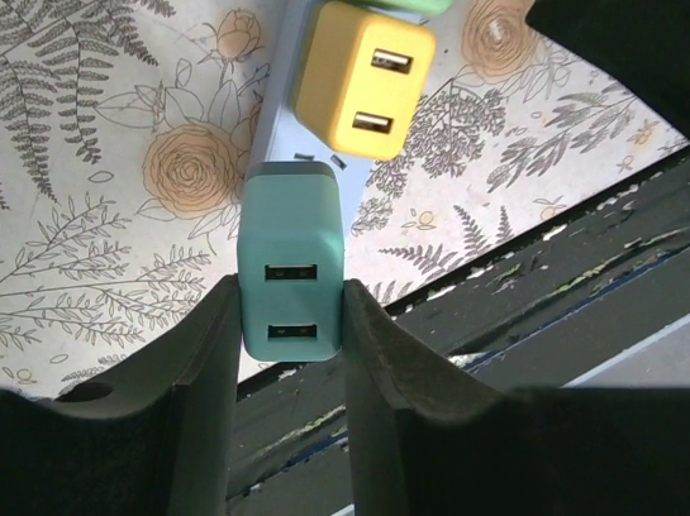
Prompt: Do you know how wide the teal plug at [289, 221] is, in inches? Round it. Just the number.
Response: 1

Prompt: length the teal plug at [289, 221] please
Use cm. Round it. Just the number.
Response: 5

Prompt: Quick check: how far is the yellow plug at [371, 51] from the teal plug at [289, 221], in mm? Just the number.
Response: 56

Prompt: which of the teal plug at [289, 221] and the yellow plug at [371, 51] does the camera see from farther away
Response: yellow plug

